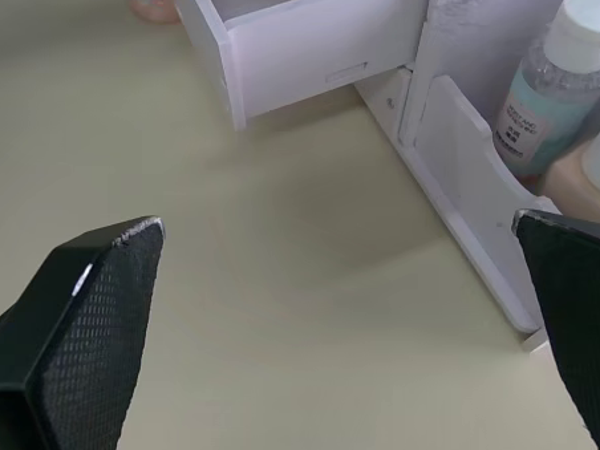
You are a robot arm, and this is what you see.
Between the spot at (x=455, y=82) and the spot at (x=473, y=254), what's the distance in centimetres? No need to be exact. Reply in plain English.

Approximately 8 cm.

farther from camera: the spot at (x=183, y=166) or the spot at (x=455, y=82)? Reply in plain English.

The spot at (x=183, y=166) is the farther one.

Depth check: which is nearer the camera, the spot at (x=271, y=28) or the spot at (x=177, y=202)? Reply in plain English.

The spot at (x=271, y=28) sits closer.

Need to know if the spot at (x=473, y=254) is further from the camera than the spot at (x=356, y=122).

No

How far back from the lens is the spot at (x=239, y=80) in centimetres? No need to be exact. Reply in plain English.

Its depth is about 19 cm.

Please estimate how far the spot at (x=356, y=122) lies from the spot at (x=239, y=80). Measure in centimetres. No need to be exact. Reply in plain English.

It's about 12 cm.

